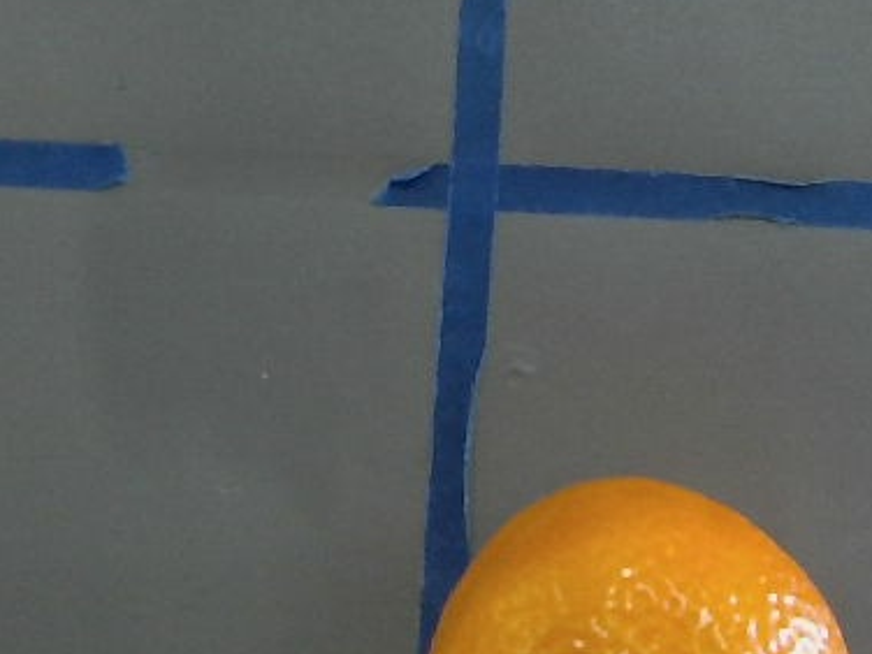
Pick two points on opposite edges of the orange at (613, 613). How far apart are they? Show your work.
Actual size ≈ 6.5 cm
Opposite edges: (444, 613), (831, 613)
Apparent size = 831 - 444 = 387 px
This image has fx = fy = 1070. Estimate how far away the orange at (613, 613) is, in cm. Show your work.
Distance from the camera = focal length × actual size / apparent size = 1070 × 6.5 / 387 = 18.0 cm
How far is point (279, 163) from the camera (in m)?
0.224
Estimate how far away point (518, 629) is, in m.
0.168
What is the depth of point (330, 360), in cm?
22.1
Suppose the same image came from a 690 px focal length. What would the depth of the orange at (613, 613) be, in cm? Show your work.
Distance from the camera = focal length × actual size / apparent size = 690 × 6.5 / 387 = 11.6 cm
